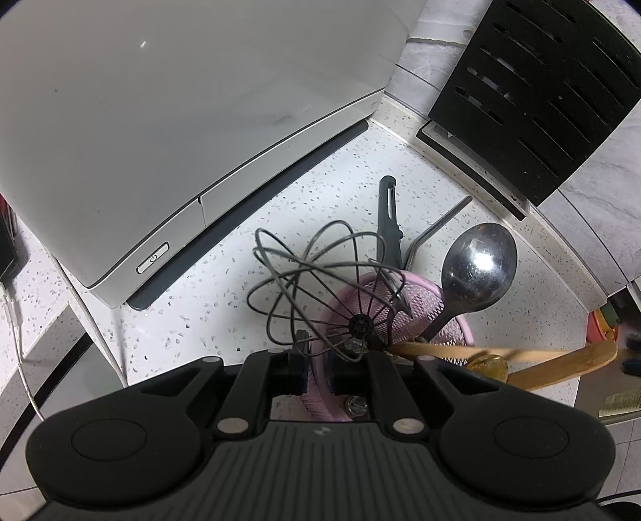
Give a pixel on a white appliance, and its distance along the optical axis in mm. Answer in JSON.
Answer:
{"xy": [180, 121], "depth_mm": 124}

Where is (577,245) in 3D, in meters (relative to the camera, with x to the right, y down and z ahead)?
(0.350, -0.030, 0.301)

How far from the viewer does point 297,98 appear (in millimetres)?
197

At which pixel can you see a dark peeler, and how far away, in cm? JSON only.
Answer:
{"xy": [388, 217], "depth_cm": 28.8}

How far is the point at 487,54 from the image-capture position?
196 millimetres

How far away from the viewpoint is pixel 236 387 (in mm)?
76

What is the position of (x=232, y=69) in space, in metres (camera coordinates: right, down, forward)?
(-0.047, -0.102, 0.125)

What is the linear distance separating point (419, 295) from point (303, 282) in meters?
0.116

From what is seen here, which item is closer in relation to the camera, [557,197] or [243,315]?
[243,315]

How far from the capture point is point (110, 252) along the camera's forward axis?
14.0 centimetres

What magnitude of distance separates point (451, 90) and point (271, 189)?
21.2 centimetres

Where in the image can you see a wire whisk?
(320,276)

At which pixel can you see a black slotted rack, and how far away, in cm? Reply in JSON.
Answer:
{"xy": [541, 92], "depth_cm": 18.7}

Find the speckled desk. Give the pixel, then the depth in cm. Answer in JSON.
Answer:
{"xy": [224, 281], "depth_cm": 23.1}

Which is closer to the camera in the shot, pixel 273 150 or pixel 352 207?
pixel 273 150

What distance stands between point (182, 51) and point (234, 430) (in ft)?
0.453

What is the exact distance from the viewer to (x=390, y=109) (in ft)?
1.147

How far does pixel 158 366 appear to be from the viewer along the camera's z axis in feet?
0.620

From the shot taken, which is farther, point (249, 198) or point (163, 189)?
point (249, 198)

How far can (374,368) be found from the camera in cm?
8.8

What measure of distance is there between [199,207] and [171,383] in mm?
147

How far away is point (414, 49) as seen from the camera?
278 millimetres

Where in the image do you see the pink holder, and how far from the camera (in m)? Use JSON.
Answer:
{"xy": [437, 305], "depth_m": 0.151}
